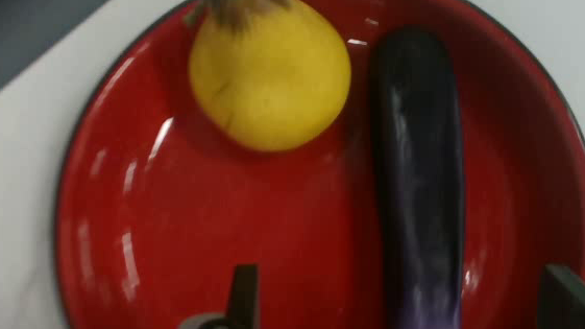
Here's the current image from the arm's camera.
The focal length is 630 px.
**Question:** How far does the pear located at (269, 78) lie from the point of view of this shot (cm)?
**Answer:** 24.8

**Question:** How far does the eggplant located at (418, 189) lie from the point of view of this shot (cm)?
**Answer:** 26.6

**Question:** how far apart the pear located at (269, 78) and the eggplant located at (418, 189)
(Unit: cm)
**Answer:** 7.8

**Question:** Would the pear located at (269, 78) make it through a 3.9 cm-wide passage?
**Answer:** no

